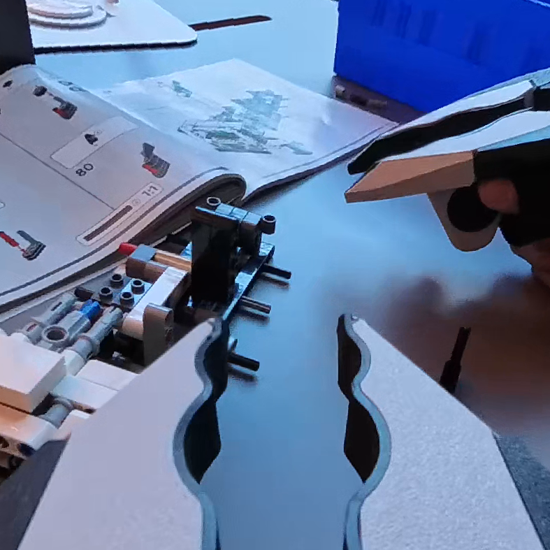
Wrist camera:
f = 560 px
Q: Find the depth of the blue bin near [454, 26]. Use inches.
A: 19.2 in
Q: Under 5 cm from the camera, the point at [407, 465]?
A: No
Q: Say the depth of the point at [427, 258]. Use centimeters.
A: 34.3 cm
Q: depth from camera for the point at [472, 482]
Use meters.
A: 0.081 m
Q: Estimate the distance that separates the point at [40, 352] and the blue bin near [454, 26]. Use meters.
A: 0.450 m
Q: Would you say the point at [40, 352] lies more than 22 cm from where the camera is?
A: No
